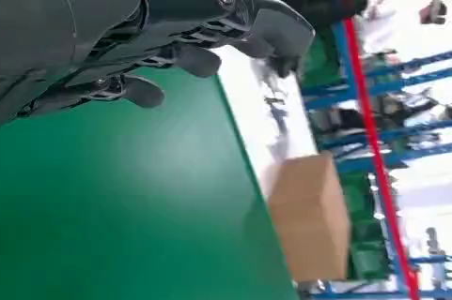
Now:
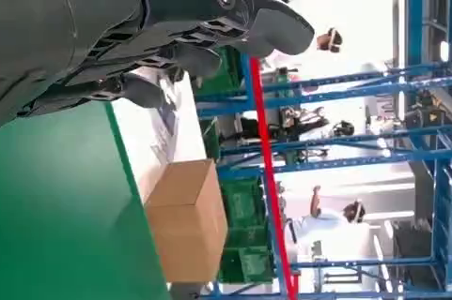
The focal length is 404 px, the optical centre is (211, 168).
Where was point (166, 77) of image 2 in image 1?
[273, 74]
